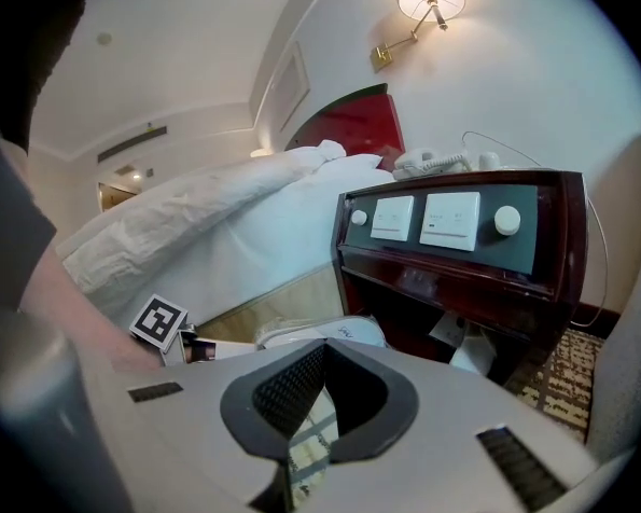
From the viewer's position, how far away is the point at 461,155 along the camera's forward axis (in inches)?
8.06

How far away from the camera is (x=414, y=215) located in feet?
0.87

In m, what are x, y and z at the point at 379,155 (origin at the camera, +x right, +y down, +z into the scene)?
(0.300, -0.516, 0.722)

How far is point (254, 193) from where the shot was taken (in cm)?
35.3

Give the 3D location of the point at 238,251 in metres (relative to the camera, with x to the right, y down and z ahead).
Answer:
(-0.202, -0.012, 0.378)

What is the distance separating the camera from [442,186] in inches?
8.62

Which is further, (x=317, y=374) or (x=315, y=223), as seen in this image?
(x=315, y=223)

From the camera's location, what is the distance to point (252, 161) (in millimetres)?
378

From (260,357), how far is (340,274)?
416 millimetres

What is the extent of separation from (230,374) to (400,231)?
307 mm

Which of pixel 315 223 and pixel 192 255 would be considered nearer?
pixel 192 255

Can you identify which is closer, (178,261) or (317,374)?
(317,374)

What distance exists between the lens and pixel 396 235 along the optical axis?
11.29 inches

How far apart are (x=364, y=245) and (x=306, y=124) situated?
4.382 feet

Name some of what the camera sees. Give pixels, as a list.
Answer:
- wrapped slipper (315,329)

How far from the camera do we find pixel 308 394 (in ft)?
0.27

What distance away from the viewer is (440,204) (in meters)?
0.22

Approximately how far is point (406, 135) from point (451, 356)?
844mm
